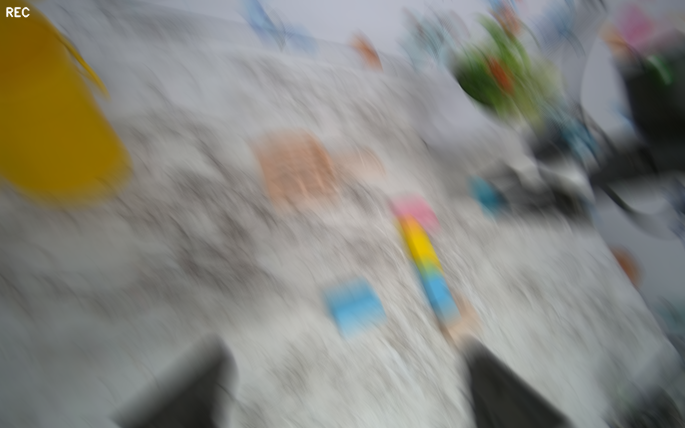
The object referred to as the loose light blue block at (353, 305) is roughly 6.0 centimetres long.
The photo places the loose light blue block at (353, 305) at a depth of 27.8 centimetres.
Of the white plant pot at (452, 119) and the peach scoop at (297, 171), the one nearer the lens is the peach scoop.
